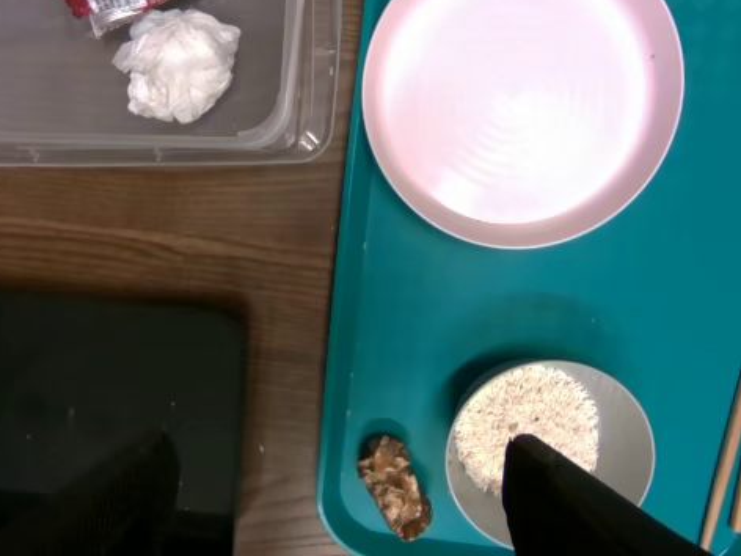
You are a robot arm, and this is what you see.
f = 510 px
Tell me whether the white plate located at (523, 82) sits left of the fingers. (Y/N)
N
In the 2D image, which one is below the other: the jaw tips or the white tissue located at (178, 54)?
the jaw tips
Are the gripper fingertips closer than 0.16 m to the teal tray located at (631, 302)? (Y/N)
N
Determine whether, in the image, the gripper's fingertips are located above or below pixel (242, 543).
above
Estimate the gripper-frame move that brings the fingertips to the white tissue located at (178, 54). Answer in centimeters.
left 9.4 cm, then up 5.8 cm, then forward 24.8 cm
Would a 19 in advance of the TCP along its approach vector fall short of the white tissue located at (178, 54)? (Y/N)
N
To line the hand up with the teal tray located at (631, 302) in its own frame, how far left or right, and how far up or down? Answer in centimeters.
right 18.9 cm, then down 8.9 cm
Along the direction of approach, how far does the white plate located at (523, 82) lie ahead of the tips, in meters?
0.267 m
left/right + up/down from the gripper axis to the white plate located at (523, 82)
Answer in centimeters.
right 11.4 cm, then up 4.1 cm
